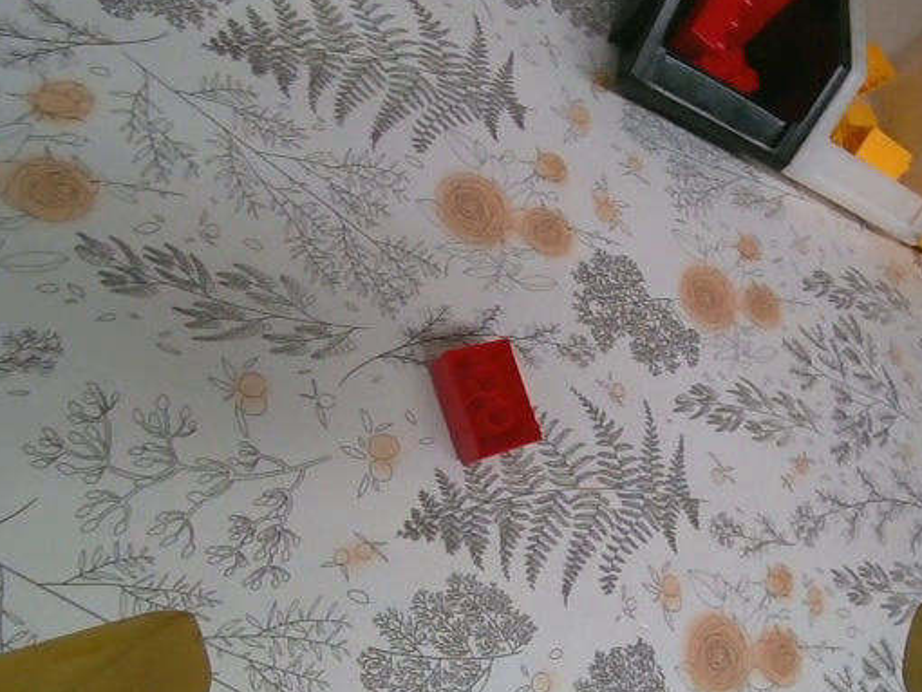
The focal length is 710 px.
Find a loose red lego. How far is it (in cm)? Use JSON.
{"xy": [483, 400], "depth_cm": 30.0}
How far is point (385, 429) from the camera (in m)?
0.301
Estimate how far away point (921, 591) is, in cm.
42.5
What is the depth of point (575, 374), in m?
0.353
